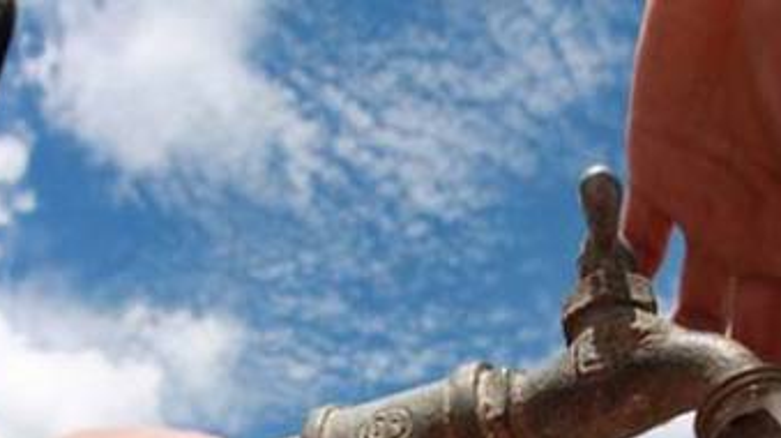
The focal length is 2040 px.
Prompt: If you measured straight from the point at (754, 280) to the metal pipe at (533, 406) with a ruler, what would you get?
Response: Best guess: 0.206 metres.

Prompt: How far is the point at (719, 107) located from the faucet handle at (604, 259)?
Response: I'd say 0.169 metres.

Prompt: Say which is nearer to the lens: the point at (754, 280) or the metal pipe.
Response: The metal pipe is closer.

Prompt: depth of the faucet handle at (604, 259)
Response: Roughly 0.704 metres.

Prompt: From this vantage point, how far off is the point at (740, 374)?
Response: 0.654 metres or so.

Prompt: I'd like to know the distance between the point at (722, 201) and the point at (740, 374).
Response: Roughly 0.224 metres in a straight line.

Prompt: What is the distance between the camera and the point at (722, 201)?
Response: The depth is 0.860 metres.

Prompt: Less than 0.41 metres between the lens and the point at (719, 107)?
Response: no

